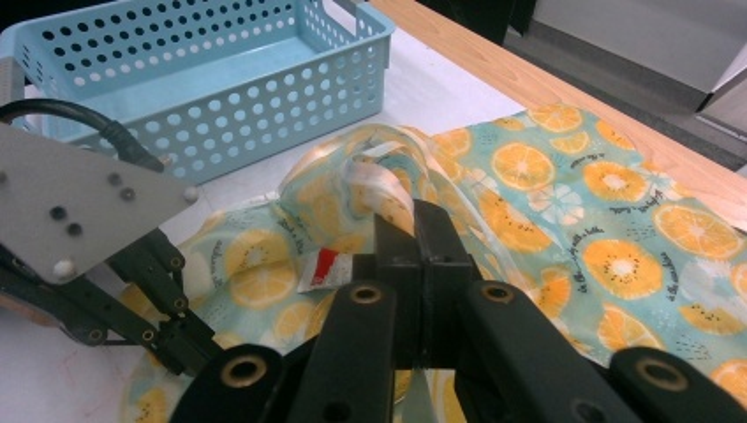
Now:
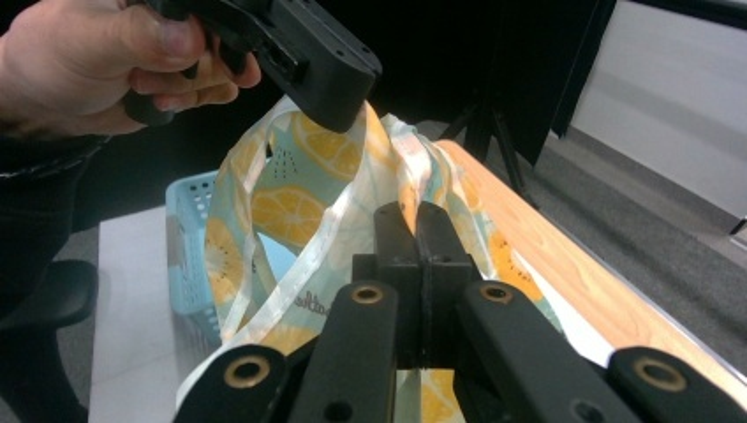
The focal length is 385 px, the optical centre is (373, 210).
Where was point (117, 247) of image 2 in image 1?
out of view
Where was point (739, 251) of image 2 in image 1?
[705, 127]
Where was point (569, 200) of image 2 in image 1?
hidden
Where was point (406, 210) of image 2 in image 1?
moved
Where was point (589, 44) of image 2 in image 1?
out of view
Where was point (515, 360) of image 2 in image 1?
on the gripper
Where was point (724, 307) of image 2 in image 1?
hidden
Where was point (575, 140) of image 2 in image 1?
[537, 35]
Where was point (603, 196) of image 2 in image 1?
hidden
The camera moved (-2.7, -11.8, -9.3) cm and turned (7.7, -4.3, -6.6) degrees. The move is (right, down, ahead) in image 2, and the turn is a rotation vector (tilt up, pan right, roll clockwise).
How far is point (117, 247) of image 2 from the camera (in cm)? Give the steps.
Match in image 1: out of view, so can't triangulate
Estimated depth: about 51.2 cm
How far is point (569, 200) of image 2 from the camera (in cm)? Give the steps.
Match in image 1: hidden, so can't triangulate
Estimated depth: about 152.4 cm
